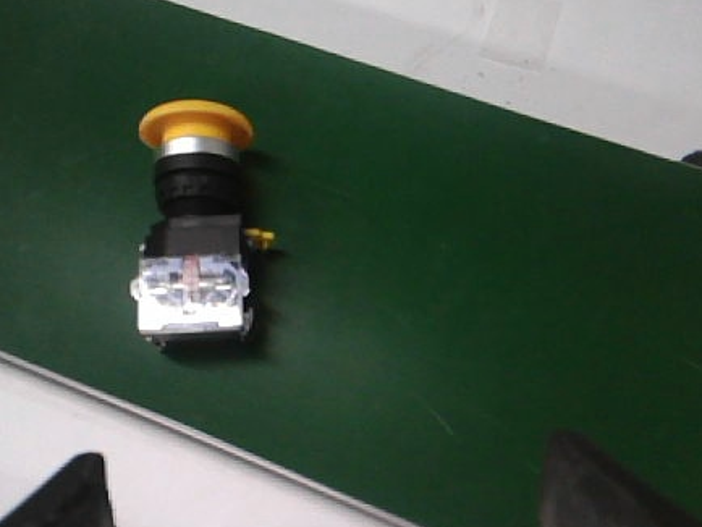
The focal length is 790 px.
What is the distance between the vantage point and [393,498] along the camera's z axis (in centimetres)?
25.1

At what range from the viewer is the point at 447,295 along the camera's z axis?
0.275 metres

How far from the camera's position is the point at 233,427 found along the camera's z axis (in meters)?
0.259

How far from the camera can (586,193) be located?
288mm

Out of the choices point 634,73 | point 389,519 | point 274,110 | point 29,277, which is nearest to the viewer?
point 389,519

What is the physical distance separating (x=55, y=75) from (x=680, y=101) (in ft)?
0.906

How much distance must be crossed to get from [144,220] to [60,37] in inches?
3.42

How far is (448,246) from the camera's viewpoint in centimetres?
28.1

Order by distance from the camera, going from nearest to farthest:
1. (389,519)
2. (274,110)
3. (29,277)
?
(389,519)
(29,277)
(274,110)

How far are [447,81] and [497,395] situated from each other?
0.178 metres

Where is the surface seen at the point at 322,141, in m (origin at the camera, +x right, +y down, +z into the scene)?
(-0.011, -0.045, 0.296)

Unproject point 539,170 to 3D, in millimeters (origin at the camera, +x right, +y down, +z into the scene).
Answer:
(68, -33, 291)

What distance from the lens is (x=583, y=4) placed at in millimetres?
403

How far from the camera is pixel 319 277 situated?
0.911 feet

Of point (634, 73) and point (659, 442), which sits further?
point (634, 73)

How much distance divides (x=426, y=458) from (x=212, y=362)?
0.254 ft

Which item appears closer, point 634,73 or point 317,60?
point 317,60

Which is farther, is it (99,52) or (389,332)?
(99,52)

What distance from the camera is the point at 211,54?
30.9 centimetres

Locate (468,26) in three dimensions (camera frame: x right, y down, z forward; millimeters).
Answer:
(57, -116, 398)

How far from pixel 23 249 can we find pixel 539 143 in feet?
0.622

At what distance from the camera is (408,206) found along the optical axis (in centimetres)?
28.7

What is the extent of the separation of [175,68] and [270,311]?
4.14 inches
